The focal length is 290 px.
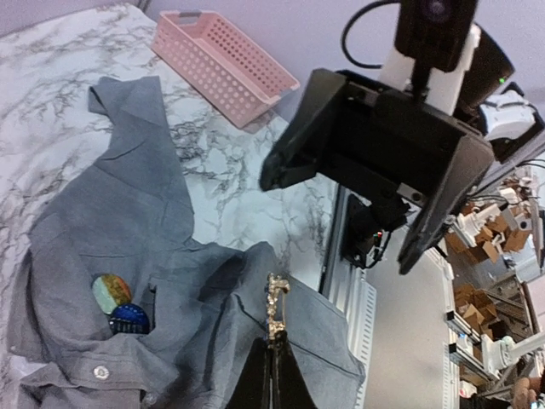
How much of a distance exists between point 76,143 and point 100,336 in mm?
251

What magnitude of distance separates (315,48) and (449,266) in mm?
870

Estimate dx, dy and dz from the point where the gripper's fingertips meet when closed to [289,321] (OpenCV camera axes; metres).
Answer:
(0.026, 0.115, 0.285)

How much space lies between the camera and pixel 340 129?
17.6 centimetres

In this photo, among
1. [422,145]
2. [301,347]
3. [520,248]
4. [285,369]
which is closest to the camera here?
[285,369]

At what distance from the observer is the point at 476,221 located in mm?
1158

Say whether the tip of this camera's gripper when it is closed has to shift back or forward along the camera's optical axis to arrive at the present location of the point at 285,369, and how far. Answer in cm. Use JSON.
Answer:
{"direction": "back", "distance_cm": 2.1}

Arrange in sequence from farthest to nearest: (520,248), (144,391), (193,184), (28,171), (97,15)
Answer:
(520,248) → (97,15) → (193,184) → (28,171) → (144,391)

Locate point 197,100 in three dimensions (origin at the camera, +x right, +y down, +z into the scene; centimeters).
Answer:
(-13.6, -18.6, 51.5)

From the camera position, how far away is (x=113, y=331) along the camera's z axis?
23.0 cm

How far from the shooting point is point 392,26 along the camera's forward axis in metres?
0.518

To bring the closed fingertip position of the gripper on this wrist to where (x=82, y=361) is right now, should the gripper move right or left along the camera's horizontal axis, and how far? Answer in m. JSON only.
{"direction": "left", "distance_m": 0.144}

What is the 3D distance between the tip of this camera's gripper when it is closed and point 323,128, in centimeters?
11.7

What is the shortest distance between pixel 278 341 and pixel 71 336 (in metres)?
0.200

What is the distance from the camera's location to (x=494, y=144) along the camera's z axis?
1.238ft

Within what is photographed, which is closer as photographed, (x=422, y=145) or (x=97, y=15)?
(x=422, y=145)

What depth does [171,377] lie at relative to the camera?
0.765 feet

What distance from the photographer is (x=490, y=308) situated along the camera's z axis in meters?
2.262

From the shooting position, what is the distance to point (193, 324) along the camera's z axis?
28.4cm

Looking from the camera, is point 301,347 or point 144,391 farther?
point 301,347

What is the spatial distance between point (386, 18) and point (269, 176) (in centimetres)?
60.2

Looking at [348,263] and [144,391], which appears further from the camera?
[348,263]

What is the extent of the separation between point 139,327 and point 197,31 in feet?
2.121

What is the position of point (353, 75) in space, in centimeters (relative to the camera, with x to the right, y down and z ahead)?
(5.2, -7.8, 16.5)

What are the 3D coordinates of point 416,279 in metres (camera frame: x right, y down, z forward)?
(0.399, 0.217, 0.701)

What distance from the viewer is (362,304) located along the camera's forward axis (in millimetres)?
515

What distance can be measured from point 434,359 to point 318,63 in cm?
77.9
